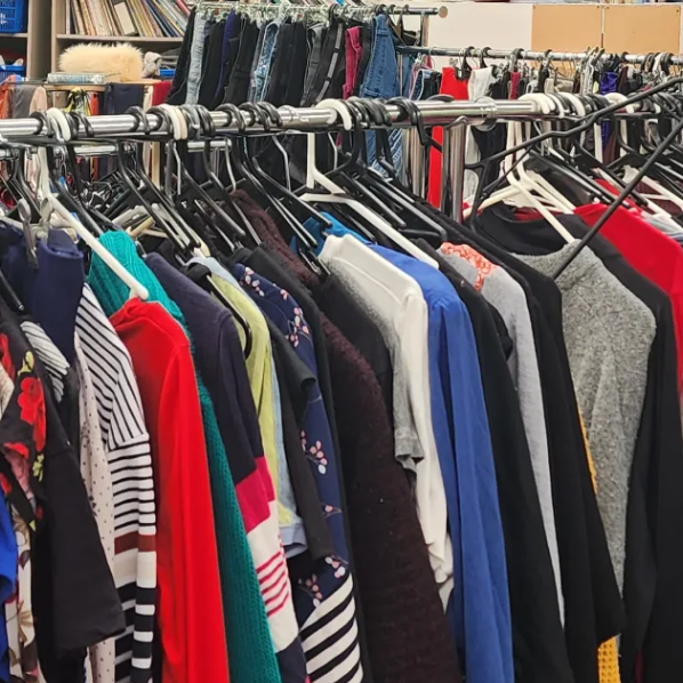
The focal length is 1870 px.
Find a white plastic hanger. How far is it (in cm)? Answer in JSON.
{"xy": [72, 219], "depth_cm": 308.2}
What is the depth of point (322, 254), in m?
3.314
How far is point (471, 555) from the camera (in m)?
3.122
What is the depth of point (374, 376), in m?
3.085
